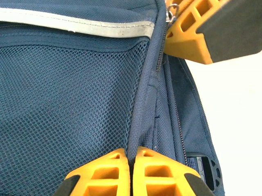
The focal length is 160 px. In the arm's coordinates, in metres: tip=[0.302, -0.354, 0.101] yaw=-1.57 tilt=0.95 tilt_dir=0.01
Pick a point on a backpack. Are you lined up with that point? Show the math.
Backpack: at (82, 123)
Going straight down, the gripper lands at: (132, 157)
Error right in the image ≈ -0.036 m
Error up in the image ≈ 0.023 m
Image right, in the arm's axes = (cos(yaw), sin(yaw)) = (cos(-1.57), sin(-1.57)) = (0.001, -1.000)
Image up, in the arm's axes = (-sin(yaw), cos(yaw)) = (1.000, 0.001)
Move = error right * image right + error up * image up = -0.036 * (0.001, -1.000) + 0.023 * (1.000, 0.001) = (0.023, 0.036) m
Goal = tip + move = (0.302, -0.354) + (0.023, 0.036) = (0.325, -0.318) m
Distance to move = sqrt(0.023^2 + 0.036^2) = 0.043 m
Lined up (within 0.02 m)? 0.043 >= 0.02, so no
